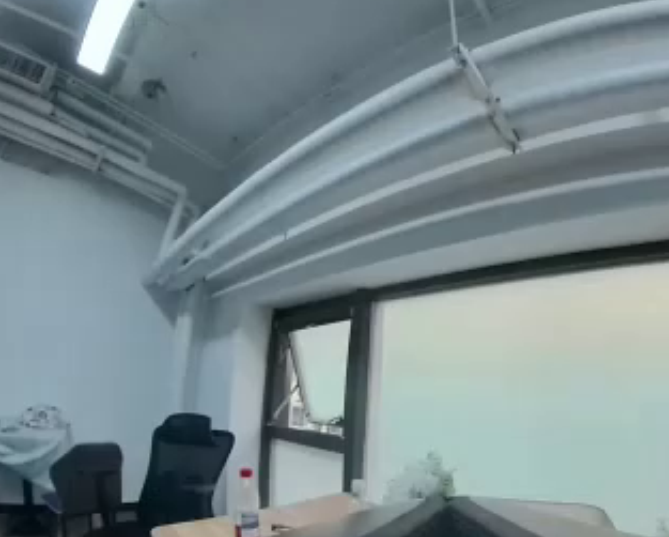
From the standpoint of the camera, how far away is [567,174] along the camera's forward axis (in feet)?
3.17

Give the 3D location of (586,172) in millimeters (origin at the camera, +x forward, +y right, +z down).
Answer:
(915, 841, -388)

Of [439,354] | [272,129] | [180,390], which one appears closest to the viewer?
[439,354]

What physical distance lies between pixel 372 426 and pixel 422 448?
0.33 m

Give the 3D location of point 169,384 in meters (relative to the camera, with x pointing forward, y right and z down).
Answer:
(2.494, -1.346, 0.846)

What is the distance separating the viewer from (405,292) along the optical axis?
166.9 centimetres

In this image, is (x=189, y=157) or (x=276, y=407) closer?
(x=276, y=407)

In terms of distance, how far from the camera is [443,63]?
32.51 inches

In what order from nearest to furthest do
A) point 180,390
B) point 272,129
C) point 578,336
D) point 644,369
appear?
point 644,369, point 578,336, point 180,390, point 272,129

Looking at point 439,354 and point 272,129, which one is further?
point 272,129

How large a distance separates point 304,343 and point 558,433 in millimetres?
1752

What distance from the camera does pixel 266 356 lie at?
91.36 inches

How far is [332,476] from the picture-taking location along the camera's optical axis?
1.63m

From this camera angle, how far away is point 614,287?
95.6 centimetres

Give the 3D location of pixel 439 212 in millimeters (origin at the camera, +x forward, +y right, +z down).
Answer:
(1324, 425, -244)

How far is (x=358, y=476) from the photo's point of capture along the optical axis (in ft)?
4.81

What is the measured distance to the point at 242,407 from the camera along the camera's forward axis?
208.9cm

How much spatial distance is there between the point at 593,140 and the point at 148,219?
318.8cm

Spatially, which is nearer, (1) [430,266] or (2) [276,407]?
(1) [430,266]

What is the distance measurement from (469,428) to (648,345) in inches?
32.72

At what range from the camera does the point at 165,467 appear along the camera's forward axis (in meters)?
1.54

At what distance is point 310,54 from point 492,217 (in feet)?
5.65

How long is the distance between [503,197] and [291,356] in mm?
1799
